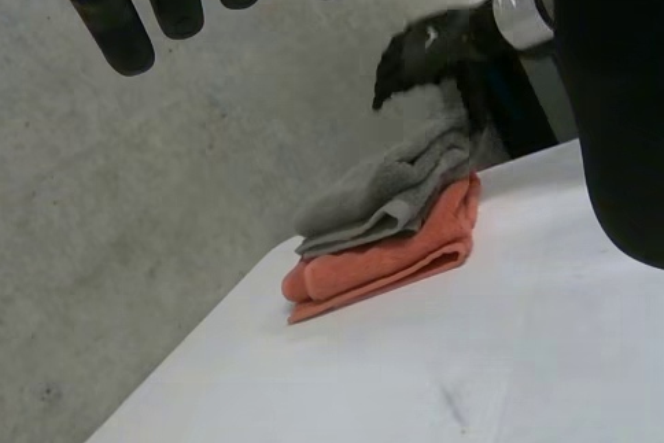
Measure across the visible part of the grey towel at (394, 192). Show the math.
Physical size ≈ 23.5 cm
Edge pixels: (296, 251), (469, 149)
Apparent size = √((469 − 296)² + (251 − 149)²) = 201 px
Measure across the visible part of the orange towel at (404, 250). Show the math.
Physical size ≈ 23.2 cm
Edge pixels: (294, 306), (477, 213)
Apparent size = √((477 − 294)² + (306 − 213)²) = 205 px
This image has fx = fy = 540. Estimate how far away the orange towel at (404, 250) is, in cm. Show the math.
Depth = focal length × physical size / apparent size = 540 × 23.2 / 205 = 61.1 cm
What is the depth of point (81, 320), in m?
0.690
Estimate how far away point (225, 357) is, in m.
0.638
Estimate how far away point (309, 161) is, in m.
1.125
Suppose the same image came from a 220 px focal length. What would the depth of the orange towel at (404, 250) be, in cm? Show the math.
Depth = focal length × physical size / apparent size = 220 × 23.2 / 205 = 24.9 cm
